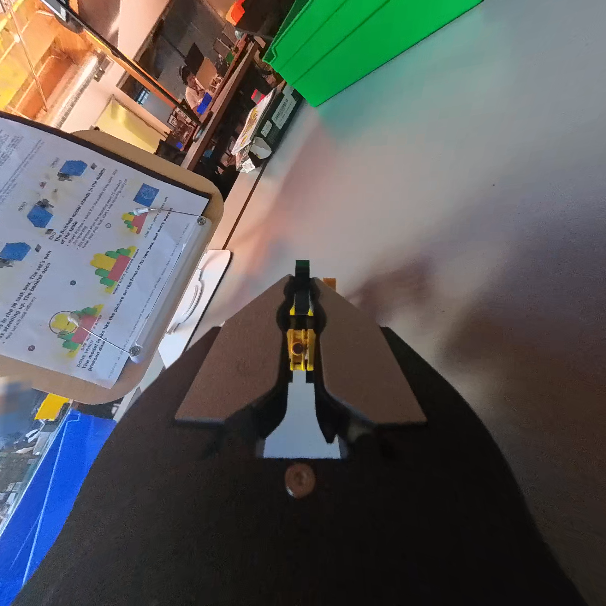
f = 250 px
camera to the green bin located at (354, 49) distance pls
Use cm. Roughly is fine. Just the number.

32

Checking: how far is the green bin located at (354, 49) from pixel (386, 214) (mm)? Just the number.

266

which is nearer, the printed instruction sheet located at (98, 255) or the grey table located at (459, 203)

grey table

